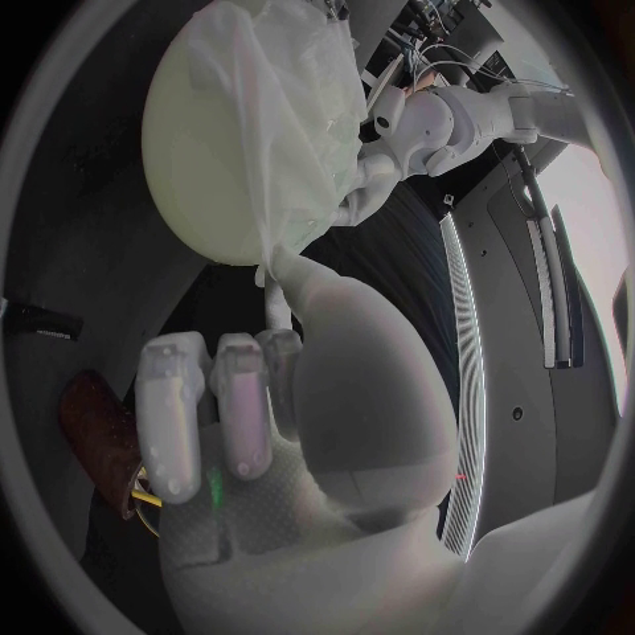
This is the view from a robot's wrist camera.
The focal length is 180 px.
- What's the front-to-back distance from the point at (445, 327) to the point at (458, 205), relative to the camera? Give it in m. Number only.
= 0.57
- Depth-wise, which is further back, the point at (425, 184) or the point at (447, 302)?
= point at (425, 184)
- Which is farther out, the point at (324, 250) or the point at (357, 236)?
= point at (357, 236)
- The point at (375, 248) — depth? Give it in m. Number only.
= 1.02
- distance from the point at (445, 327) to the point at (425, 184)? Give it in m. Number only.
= 1.65
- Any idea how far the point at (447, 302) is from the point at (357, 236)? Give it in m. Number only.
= 1.09
